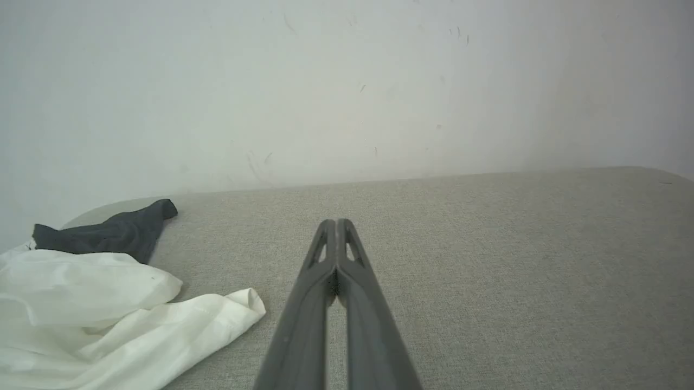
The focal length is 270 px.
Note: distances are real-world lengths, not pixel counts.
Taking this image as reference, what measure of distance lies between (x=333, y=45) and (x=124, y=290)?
1.394ft

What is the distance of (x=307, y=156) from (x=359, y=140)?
11.2 cm

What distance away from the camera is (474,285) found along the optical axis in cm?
24.7

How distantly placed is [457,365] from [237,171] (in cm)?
51.4

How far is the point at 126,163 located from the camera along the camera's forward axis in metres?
0.539

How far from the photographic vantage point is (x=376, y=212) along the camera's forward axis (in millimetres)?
358

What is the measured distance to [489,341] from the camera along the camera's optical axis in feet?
0.670

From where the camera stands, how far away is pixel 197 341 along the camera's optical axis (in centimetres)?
19.2

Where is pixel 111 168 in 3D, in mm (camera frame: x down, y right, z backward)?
(-42, -491, -544)

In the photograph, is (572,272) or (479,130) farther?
(479,130)

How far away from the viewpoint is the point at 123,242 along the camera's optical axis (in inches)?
11.75

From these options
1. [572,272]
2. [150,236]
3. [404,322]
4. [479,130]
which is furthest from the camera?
[479,130]

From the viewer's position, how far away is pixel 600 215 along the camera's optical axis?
33.4 centimetres

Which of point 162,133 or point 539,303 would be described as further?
point 162,133

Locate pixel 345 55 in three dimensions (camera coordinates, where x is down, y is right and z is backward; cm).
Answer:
(-22.5, -0.1, -44.7)

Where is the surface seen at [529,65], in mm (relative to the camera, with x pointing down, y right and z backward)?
(-223, 333, -468)

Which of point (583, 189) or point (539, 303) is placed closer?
point (539, 303)

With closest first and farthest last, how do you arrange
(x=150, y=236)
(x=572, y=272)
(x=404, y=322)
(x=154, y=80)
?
(x=404, y=322) → (x=572, y=272) → (x=150, y=236) → (x=154, y=80)

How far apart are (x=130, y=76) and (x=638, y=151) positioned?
107.6cm

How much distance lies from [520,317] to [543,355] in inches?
1.19

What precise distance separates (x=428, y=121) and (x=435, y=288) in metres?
0.365

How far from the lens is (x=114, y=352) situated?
0.187 m

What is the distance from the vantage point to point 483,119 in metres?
0.526
